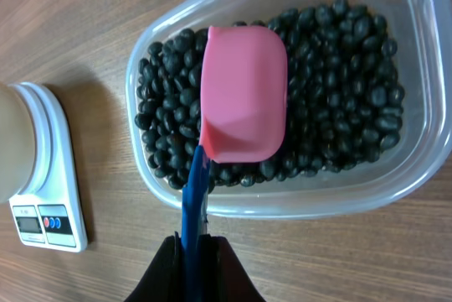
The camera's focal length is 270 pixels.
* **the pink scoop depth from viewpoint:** 12.0 centimetres
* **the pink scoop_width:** 4.0 centimetres
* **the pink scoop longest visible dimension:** 6.3 centimetres
